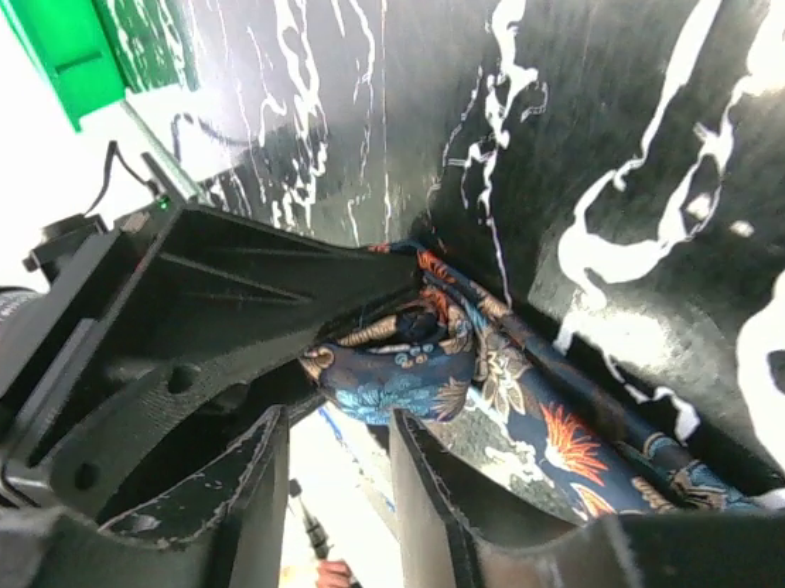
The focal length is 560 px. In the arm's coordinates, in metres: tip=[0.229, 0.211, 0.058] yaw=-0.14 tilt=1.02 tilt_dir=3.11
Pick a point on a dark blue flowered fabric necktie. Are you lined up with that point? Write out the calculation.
Dark blue flowered fabric necktie: pixel (456, 339)
Spot straight below the gripper: (454, 353)
Offset right in the image ≈ -0.002 m
Offset up in the image ≈ 0.002 m
Image right, in the arm's axes = (cos(yaw), sin(yaw)) = (cos(-0.14), sin(-0.14)) = (0.990, -0.140)
Image up, in the arm's axes = (-sin(yaw), cos(yaw)) = (0.140, 0.990)
Move = offset right · image right + offset up · image up = -0.002 · (0.990, -0.140) + 0.002 · (0.140, 0.990) = (-0.002, 0.002) m
Goal = tip + move = (0.229, 0.211) + (-0.002, 0.002) = (0.227, 0.213) m
Length of the move = √((-0.002)² + 0.002²) = 0.003 m
Lined up (within 0.02 m)? 0.003 < 0.02, so yes
